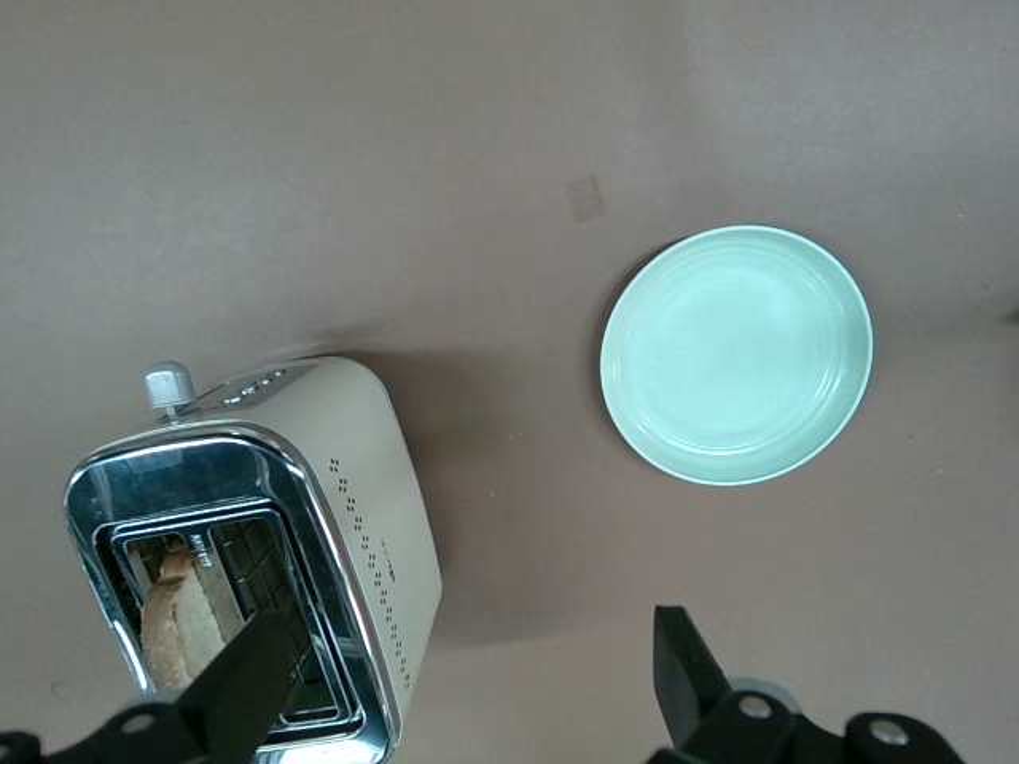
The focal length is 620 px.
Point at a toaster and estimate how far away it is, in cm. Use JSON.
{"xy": [277, 478], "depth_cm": 32.8}
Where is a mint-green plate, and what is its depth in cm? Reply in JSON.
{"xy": [737, 349], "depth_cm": 47.3}
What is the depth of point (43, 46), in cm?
44.2
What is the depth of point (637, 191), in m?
0.450
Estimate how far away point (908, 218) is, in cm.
44.7
